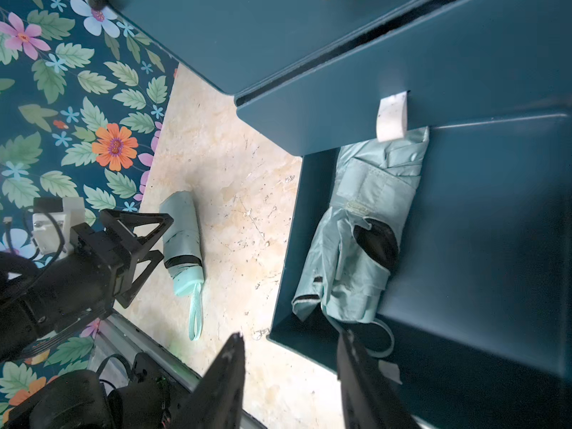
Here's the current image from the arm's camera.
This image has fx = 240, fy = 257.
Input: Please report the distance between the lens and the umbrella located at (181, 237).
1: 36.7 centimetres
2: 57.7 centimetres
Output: 1
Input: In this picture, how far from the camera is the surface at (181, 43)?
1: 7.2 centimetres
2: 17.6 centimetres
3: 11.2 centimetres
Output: 3
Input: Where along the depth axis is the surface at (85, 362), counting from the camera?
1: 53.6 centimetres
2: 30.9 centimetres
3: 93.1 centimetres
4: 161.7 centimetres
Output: 1
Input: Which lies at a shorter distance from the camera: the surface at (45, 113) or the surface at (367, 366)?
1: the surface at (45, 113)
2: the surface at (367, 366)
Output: 2
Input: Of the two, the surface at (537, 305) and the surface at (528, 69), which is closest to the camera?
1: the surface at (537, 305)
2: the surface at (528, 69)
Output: 2
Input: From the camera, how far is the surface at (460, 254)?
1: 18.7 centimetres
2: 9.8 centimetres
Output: 1
